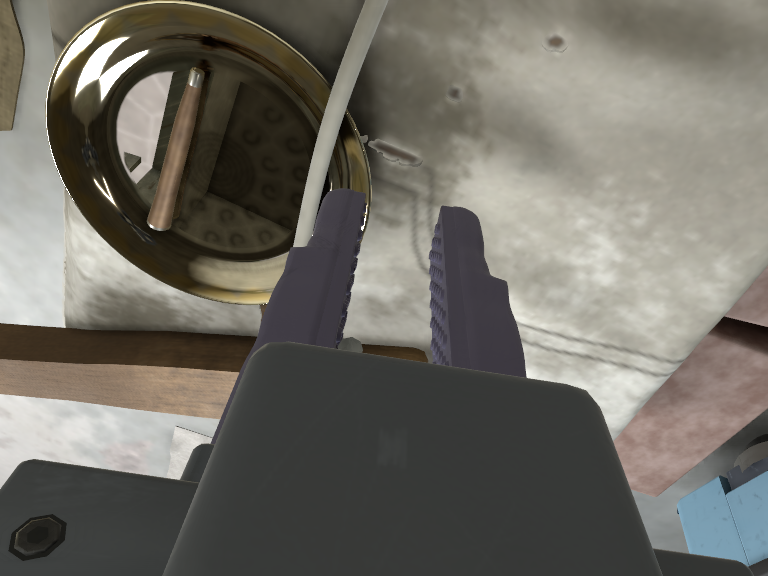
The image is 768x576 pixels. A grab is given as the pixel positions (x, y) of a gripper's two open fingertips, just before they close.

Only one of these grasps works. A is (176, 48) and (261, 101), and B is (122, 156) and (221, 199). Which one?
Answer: B

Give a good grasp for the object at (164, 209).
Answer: [[149, 137], [210, 164]]

